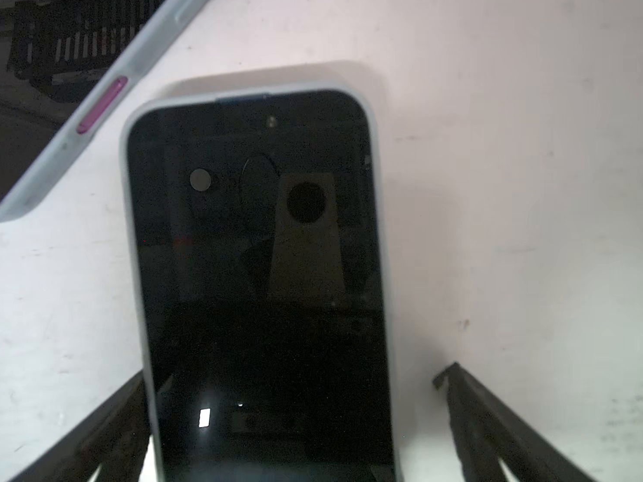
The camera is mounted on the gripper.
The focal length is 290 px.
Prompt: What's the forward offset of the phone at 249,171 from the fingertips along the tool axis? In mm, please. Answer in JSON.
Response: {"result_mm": 17}

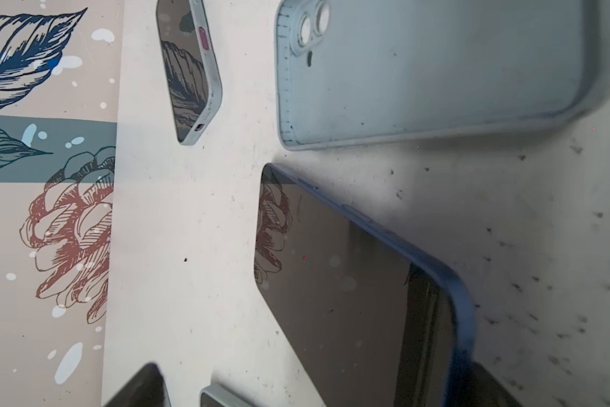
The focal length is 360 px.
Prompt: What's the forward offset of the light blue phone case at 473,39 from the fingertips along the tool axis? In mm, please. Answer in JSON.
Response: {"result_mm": 64}

